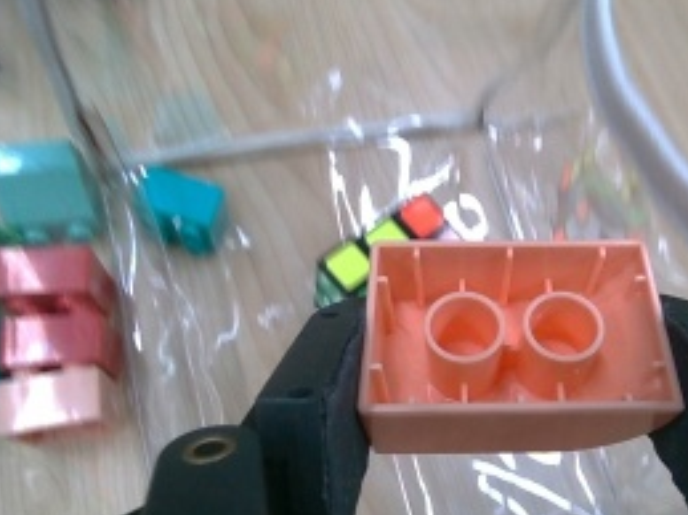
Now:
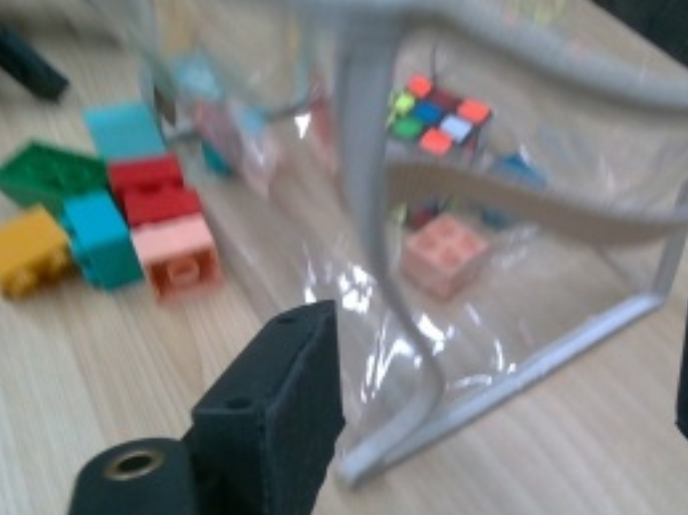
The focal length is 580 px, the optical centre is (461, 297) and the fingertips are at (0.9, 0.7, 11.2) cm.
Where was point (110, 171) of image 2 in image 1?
out of view
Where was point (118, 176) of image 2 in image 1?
out of view
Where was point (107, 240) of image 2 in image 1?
out of view
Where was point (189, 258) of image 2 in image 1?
[67, 427]
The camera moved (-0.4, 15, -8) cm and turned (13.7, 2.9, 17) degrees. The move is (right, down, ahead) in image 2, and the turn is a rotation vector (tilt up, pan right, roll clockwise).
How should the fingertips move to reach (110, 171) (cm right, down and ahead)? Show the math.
Match in image 1: out of view, so can't triangulate
Estimated depth ≈ 27.5 cm
Right of the camera ≈ -16.8 cm
Down from the camera ≈ -6.0 cm
From the fingertips = (right, down, depth) - fingertips = (-16.8, -6.0, 27.5) - (0.9, 0.7, 11.2) = (-17.7, -6.7, 16.3) cm
Between the fingers? no
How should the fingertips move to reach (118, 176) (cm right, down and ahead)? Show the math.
Match in image 1: out of view, so can't triangulate
Estimated depth ≈ 27.5 cm
Right of the camera ≈ -16.4 cm
Down from the camera ≈ -5.8 cm
From the fingertips = (right, down, depth) - fingertips = (-16.4, -5.8, 27.5) - (0.9, 0.7, 11.2) = (-17.3, -6.5, 16.3) cm
Between the fingers? no
